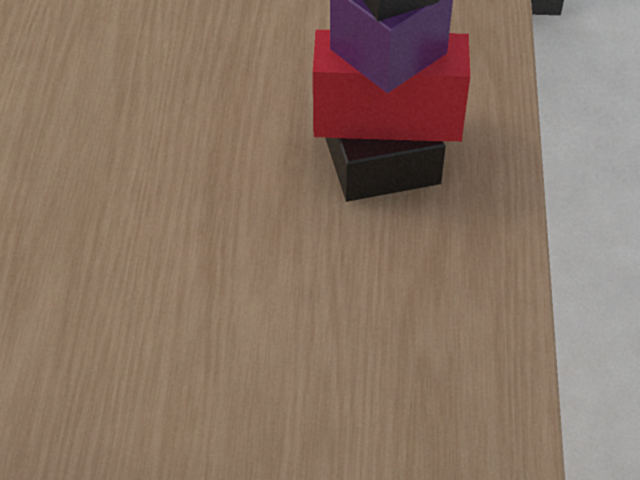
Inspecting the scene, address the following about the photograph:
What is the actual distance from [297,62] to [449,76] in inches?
6.01

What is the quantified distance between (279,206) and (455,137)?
10.6cm

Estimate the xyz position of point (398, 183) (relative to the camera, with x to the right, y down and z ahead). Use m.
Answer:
(0.044, -0.032, 0.662)

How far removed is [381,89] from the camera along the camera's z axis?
61.7 cm

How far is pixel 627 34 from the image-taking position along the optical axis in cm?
184.6

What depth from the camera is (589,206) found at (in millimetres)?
1636

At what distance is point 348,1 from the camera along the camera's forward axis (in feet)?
1.900

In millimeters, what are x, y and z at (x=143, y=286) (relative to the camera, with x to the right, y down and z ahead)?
(-95, 25, 630)

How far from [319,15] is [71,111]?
0.564 ft

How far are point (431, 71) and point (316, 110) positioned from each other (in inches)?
2.61

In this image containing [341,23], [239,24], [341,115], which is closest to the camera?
[341,23]

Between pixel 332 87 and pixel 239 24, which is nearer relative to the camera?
pixel 332 87

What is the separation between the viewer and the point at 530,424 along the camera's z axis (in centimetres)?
57.9

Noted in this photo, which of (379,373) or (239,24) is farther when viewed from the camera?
(239,24)

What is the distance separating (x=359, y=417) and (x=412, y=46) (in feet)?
0.612

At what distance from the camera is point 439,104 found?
2.046ft

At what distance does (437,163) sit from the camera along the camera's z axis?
65.6 centimetres

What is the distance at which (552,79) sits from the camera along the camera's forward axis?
178.7 centimetres

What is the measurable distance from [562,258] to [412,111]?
996mm

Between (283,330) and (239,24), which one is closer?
(283,330)

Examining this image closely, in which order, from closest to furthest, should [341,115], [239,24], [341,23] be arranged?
[341,23] < [341,115] < [239,24]

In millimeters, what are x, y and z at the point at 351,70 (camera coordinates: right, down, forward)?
(16, -88, 609)

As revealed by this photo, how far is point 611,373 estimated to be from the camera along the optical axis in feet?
4.830
